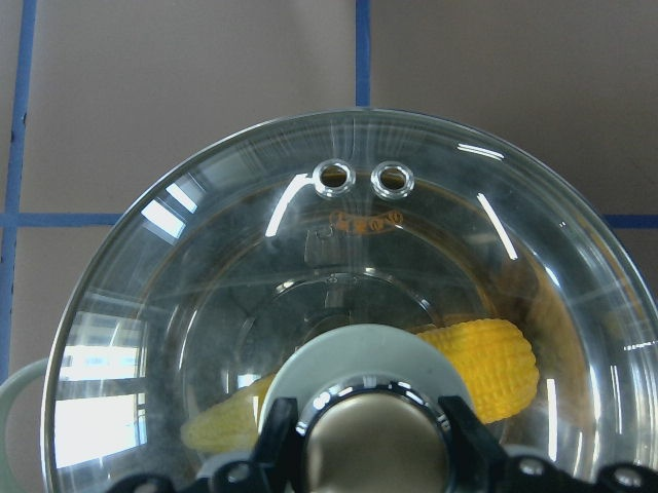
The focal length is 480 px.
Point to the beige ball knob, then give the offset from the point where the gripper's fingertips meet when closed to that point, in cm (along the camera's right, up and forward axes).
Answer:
[370,437], offset (-0.1, 0.8, -3.2)

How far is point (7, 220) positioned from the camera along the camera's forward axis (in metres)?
0.327

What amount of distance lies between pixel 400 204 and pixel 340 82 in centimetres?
16.6

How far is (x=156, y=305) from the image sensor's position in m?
0.202

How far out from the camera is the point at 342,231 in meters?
0.215

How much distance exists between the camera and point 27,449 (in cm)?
31.0

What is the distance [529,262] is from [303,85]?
211mm

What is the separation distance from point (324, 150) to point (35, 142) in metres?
0.248

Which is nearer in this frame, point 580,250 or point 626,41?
point 580,250

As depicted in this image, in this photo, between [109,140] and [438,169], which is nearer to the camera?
[438,169]

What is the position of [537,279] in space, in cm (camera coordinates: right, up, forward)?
(8.8, -1.6, 20.7)

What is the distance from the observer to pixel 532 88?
0.343 m

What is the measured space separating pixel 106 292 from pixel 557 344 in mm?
194

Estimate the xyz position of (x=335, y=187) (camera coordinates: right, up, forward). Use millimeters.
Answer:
(0, 24, 206)

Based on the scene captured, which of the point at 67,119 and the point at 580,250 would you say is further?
the point at 67,119

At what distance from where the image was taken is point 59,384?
0.182 meters

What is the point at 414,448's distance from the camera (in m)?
0.127

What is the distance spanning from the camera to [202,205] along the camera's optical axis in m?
0.201
